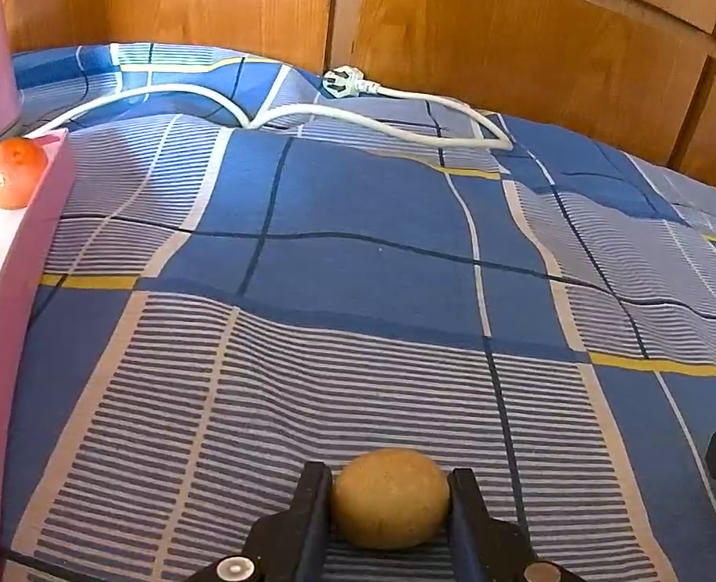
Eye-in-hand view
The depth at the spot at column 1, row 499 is 0.094 m.
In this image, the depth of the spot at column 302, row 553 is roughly 0.080 m.
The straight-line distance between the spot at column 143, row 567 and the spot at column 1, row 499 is 0.047 m.
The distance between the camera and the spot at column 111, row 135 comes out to 0.267 m.
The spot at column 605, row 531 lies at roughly 0.112 m from the camera.
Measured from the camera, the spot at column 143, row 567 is 0.091 m away.
